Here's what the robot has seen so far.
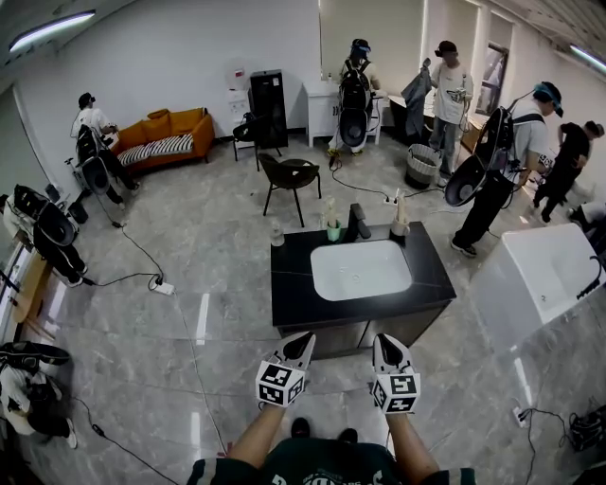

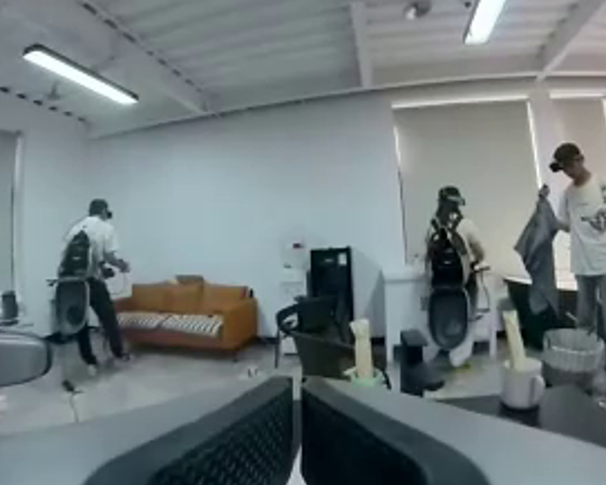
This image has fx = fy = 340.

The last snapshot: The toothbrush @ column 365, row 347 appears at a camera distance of 2.4 feet.
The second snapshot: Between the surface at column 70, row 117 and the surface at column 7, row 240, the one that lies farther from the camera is the surface at column 70, row 117.
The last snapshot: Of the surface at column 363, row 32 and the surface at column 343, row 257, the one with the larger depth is the surface at column 343, row 257.
